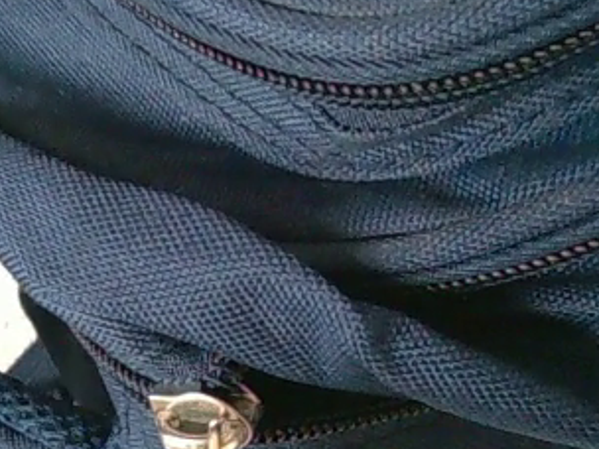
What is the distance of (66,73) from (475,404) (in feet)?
0.259

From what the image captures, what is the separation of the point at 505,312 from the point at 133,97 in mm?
63

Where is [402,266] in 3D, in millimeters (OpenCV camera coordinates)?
(14, 6, 107)

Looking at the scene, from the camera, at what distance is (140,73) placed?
4.52 inches

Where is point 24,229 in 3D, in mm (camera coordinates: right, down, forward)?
(-40, 1, 110)

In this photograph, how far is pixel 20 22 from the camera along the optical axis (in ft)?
0.407

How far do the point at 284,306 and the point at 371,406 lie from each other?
0.079 ft

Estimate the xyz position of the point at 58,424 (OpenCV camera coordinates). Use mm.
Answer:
(-41, 34, 126)

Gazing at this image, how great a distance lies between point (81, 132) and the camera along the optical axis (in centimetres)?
11.8

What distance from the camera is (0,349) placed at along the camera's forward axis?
0.328 meters

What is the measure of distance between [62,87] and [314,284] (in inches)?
2.13

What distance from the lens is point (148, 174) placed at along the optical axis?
4.46 inches

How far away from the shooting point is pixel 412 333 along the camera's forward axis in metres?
0.102

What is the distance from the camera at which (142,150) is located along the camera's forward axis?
0.115m

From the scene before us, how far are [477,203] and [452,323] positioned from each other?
1.9 centimetres

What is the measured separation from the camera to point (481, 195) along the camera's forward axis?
107 millimetres

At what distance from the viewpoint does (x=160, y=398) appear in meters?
0.098
